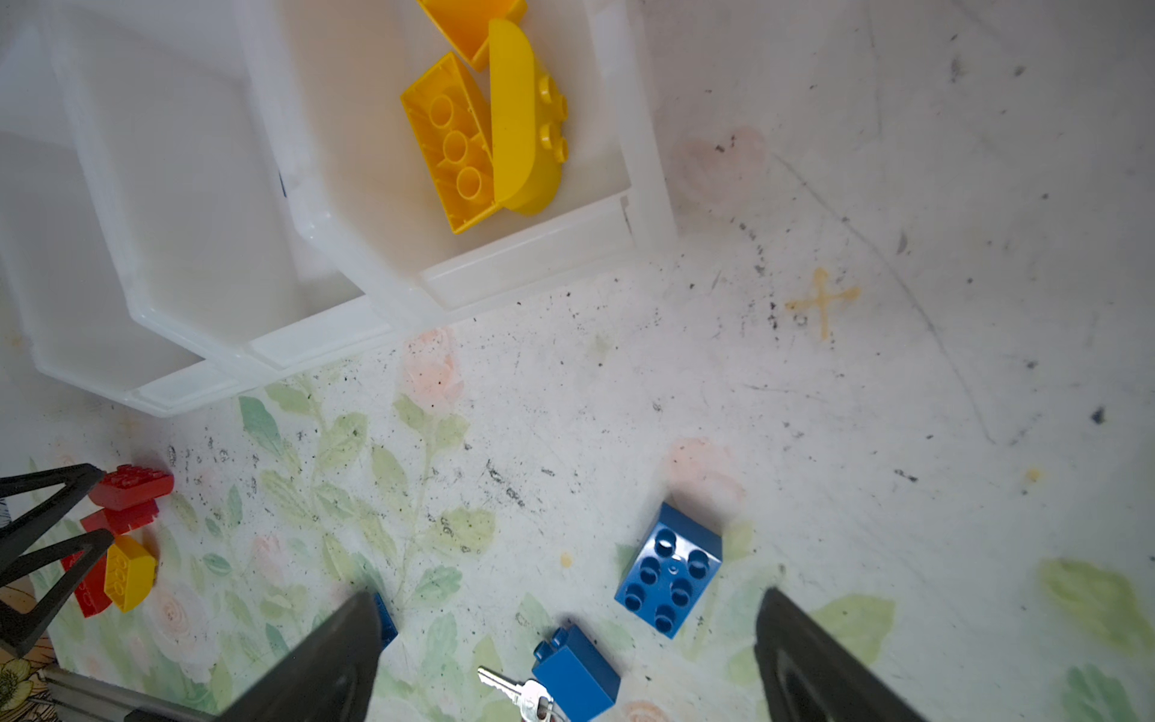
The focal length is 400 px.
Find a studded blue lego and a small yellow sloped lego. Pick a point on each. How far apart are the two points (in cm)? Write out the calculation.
Studded blue lego: pixel (680, 558), depth ≈ 18.4 cm
Small yellow sloped lego: pixel (531, 148), depth ≈ 16.0 cm
Offset across the image ≈ 17.4 cm
Depth offset = 18.4 − 16.0 = 2.4 cm
Total distance = √(offset across the image² + depth offset²) = √(17.4² + 2.4²) = 17.6 cm
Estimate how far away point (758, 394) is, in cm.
17.9
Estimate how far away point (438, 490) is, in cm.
24.9
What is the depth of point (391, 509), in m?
0.27
